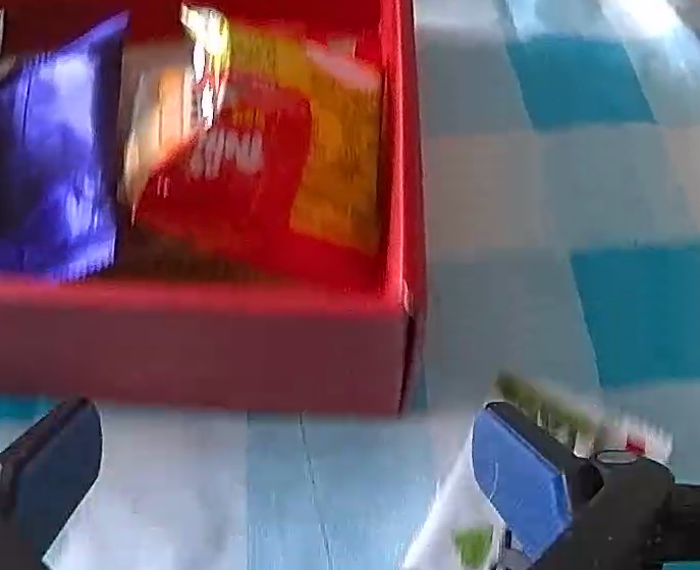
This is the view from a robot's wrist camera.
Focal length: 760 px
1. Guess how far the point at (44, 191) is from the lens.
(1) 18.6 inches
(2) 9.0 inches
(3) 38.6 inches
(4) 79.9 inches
(2) 9.0 inches
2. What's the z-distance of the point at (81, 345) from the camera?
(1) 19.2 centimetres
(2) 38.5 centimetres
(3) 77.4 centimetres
(1) 19.2 centimetres
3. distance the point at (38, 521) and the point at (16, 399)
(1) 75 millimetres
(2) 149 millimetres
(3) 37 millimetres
(2) 149 millimetres
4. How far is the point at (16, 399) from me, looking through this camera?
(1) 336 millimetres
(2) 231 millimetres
(2) 231 millimetres
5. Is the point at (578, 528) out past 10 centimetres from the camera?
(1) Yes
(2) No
(2) No
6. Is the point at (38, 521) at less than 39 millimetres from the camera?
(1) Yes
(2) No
(2) No
